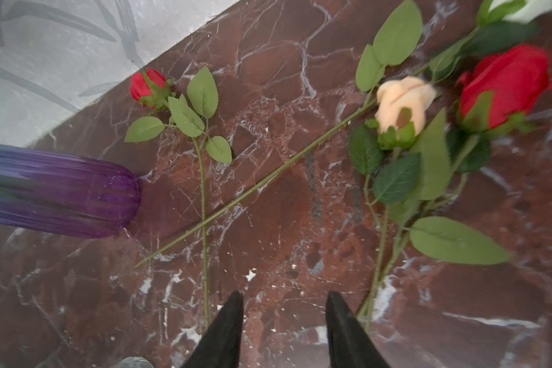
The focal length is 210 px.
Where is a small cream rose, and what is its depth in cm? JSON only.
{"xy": [409, 92], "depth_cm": 18.6}
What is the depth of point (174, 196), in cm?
30.7
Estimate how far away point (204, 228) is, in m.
0.260
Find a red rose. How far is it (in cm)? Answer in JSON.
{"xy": [513, 73], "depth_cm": 15.8}
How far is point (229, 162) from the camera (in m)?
0.285
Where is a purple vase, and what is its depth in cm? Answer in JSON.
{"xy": [52, 192], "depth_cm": 24.0}
